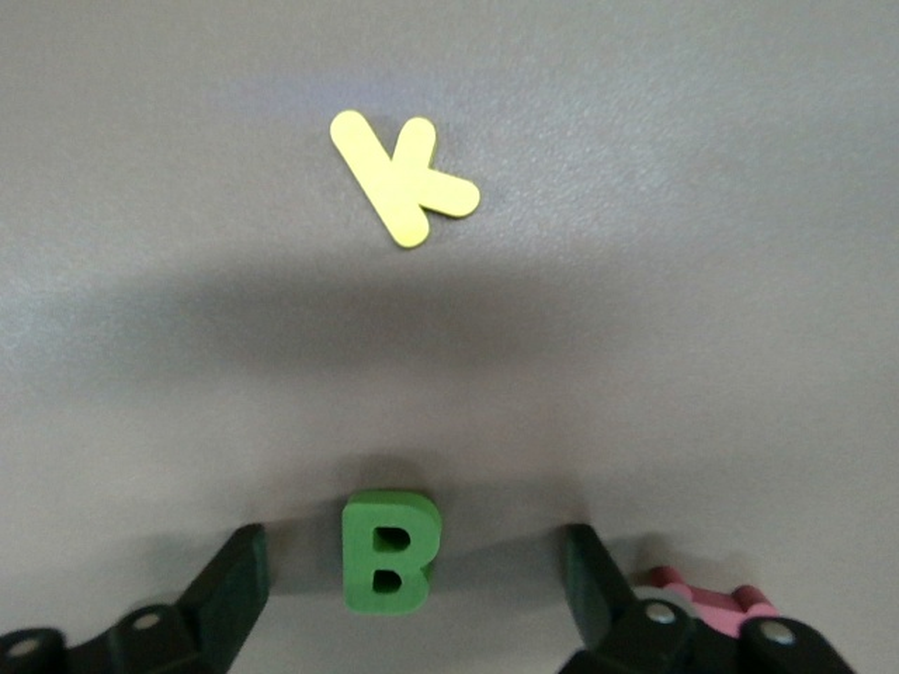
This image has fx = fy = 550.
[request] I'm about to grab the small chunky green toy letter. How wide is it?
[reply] 2.3cm.
